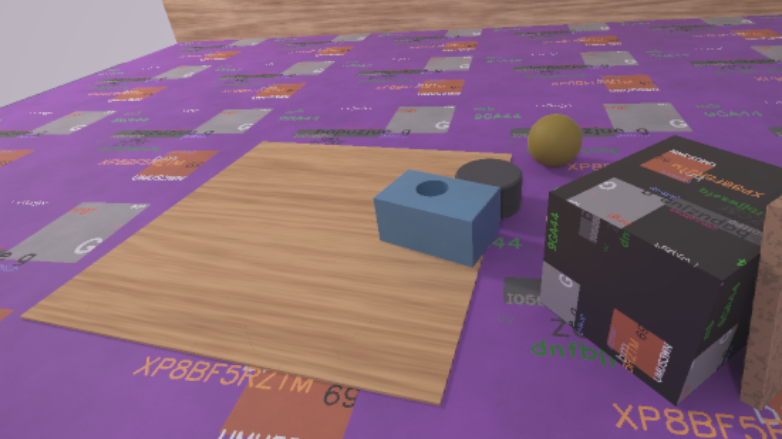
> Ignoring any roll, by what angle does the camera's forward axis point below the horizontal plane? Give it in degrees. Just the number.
33
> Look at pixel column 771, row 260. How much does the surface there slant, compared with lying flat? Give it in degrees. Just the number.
90
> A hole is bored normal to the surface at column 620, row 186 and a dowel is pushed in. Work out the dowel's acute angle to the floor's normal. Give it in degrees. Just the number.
0
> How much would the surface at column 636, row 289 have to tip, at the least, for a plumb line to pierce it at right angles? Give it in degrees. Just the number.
90
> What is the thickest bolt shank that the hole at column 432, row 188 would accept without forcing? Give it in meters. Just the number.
0.022
